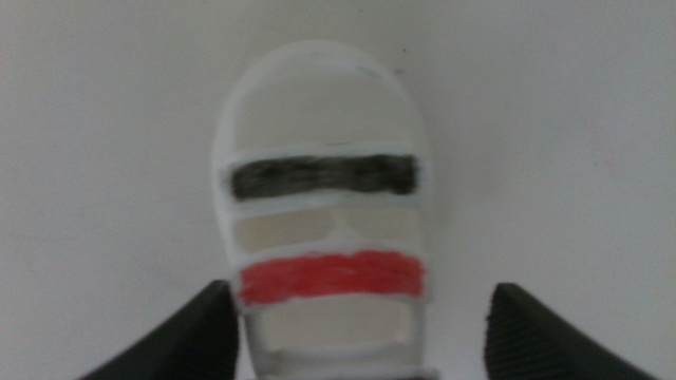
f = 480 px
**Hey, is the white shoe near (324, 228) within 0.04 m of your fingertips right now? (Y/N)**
Y.

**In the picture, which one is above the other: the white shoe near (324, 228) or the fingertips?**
The white shoe near (324, 228).

